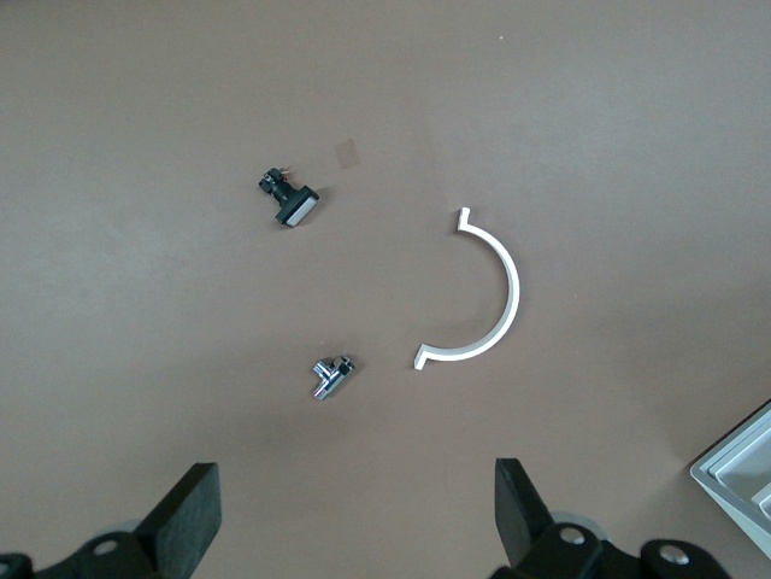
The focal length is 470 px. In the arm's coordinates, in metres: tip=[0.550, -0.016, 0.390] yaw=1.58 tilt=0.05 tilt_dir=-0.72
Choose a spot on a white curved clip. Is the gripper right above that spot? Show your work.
White curved clip: pixel (442, 355)
Going straight down, the gripper lands at: (393, 304)
Error right in the image ≈ 0.057 m
Error up in the image ≈ -0.059 m
Image right, in the arm's axes = (cos(yaw), sin(yaw)) = (cos(1.58), sin(1.58)) = (-0.009, 1.000)
Image up, in the arm's axes = (-sin(yaw), cos(yaw)) = (-1.000, -0.009)
Move = error right * image right + error up * image up = 0.057 * (-0.009, 1.000) + (-0.059) * (-1.000, -0.009) = (0.058, 0.058) m
Goal = tip + move = (0.550, -0.016) + (0.058, 0.058) = (0.608, 0.042) m
Distance to move = sqrt(0.058^2 + 0.058^2) = 0.082 m
Lined up (within 0.02 m)? 0.082 >= 0.02, so no
